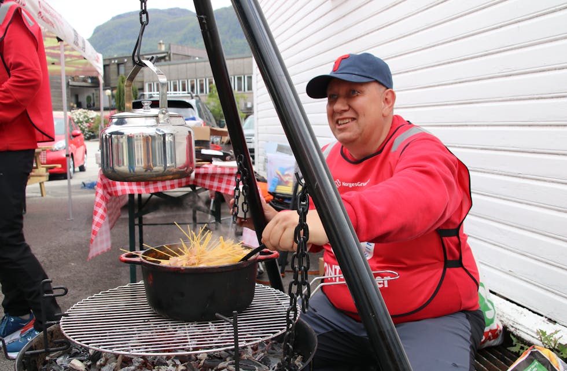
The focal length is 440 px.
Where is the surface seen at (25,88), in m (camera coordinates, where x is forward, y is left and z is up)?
(2.97, 1.73, 0.65)

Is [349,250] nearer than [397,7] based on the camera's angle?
Yes

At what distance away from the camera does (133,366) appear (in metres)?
1.66

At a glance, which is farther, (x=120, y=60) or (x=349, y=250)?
(x=120, y=60)

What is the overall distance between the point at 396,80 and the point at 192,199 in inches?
94.5

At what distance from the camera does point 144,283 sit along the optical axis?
1.77 metres

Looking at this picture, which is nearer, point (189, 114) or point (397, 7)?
point (397, 7)

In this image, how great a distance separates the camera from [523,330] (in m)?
3.00

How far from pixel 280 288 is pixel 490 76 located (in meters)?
2.27

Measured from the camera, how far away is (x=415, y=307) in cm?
200

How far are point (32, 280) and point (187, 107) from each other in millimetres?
6374

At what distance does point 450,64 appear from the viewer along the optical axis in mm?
3670

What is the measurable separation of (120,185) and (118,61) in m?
67.9

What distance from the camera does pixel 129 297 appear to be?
6.64 ft

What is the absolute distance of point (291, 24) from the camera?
24.6ft

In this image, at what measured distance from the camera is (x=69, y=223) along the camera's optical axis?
7332 mm

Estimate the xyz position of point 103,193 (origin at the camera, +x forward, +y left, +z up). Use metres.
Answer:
(3.83, 1.55, -0.06)

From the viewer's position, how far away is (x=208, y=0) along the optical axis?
1.74 meters

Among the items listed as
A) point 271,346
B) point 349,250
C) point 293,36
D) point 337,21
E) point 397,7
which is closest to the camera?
point 349,250

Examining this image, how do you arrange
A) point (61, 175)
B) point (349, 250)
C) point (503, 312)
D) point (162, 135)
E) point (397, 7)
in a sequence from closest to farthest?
1. point (349, 250)
2. point (162, 135)
3. point (503, 312)
4. point (397, 7)
5. point (61, 175)

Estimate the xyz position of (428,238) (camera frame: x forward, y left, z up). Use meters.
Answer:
(1.99, -0.65, -0.24)

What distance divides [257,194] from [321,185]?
2.74 ft

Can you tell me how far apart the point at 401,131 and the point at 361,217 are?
90 cm
